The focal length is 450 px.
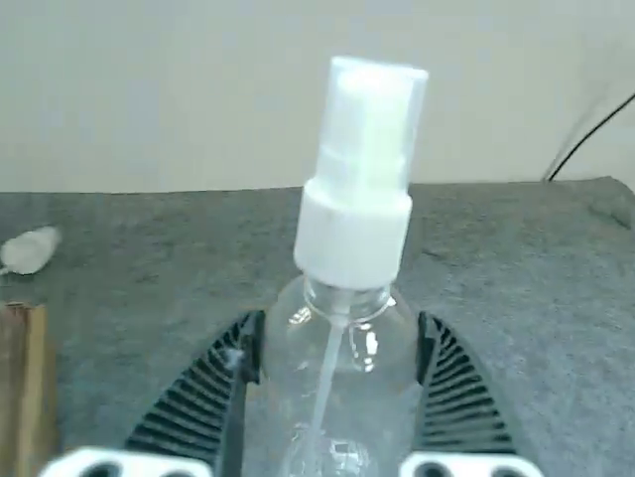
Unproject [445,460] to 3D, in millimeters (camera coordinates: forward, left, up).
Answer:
(76, -20, -37)

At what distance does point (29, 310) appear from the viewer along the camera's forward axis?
222mm

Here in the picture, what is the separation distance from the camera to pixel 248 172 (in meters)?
0.377

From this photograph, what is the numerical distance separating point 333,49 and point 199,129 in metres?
0.118

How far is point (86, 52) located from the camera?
293 mm

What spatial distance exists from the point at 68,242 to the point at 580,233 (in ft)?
1.347

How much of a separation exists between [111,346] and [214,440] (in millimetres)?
204

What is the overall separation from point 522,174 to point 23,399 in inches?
17.20

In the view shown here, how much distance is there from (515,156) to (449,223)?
0.112 meters

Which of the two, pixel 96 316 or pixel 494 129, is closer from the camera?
pixel 96 316

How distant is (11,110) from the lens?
30.5cm

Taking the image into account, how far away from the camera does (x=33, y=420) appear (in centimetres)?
17.8

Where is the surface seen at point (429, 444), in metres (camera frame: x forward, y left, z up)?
(0.082, -0.018, -0.037)

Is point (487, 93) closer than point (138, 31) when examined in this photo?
No

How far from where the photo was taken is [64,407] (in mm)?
226

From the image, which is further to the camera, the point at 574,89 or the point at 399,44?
the point at 574,89

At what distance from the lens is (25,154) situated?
1.068 ft

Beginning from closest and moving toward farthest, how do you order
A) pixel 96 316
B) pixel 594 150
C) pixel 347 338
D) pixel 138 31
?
pixel 347 338 < pixel 96 316 < pixel 138 31 < pixel 594 150

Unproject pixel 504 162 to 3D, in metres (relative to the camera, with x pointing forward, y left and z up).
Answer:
(0.436, -0.170, 0.074)

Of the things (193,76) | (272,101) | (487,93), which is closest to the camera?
(193,76)

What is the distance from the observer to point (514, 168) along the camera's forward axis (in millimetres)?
443

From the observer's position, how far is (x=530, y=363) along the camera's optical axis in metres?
0.283

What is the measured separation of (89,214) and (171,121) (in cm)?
9.2
